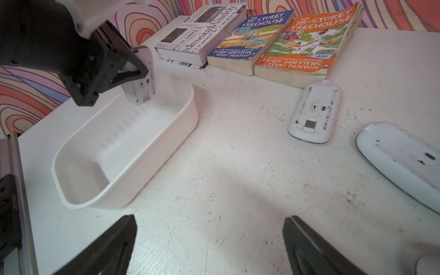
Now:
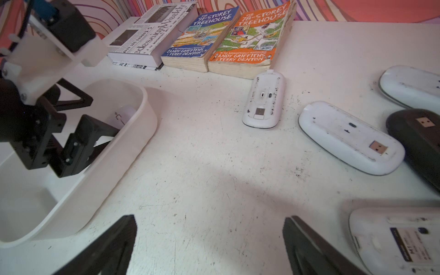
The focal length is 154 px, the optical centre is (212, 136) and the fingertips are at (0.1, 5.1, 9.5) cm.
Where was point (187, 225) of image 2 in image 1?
[221, 226]
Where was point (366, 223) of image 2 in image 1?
out of view
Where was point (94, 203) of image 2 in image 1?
[137, 184]
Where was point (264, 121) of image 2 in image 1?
[314, 135]
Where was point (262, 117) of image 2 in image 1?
[313, 130]
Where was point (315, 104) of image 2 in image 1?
[380, 125]
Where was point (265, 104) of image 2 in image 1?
[317, 117]
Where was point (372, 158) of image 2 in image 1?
out of view
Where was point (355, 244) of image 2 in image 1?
out of view
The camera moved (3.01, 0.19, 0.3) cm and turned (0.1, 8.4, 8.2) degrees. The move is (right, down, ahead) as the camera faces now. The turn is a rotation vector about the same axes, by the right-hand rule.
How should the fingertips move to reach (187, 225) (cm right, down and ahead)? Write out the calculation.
Same point in image 1: (221, 226)
Lens distortion: small
With the camera's turn undone = (221, 226) rotated by (-0.1, -8.4, -8.2) degrees = (211, 225)
Shift in x = 211 - 187 = 24 px
Pixels from centre = 211 - 212 = -1 px
Depth = (focal length × move right - pixels from centre × move ahead) / shift = (154 × 3.01 - (-1) × 0.3) / 24 = (463.54 - (-0.3)) / 24 = 463.84 / 24 = 19.3 cm
Right of the camera ≈ -3.1 cm
Down from the camera ≈ 10.4 cm
Offset = (right, down, depth) - fingertips = (-3.1, 10.4, 19.3) - (0.1, 5.1, 9.5) = (-3.2, 5.3, 9.8) cm
Would the fingertips close on that exact spot? no
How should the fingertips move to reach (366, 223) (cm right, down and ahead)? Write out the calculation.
Same point in image 1: out of view, so can't triangulate
Depth ≈ 14.7 cm
Right of the camera ≈ 14.8 cm
Down from the camera ≈ 7.7 cm
Offset = (right, down, depth) - fingertips = (14.8, 7.7, 14.7) - (0.1, 5.1, 9.5) = (14.7, 2.6, 5.2) cm
Would the fingertips close on that exact spot? no
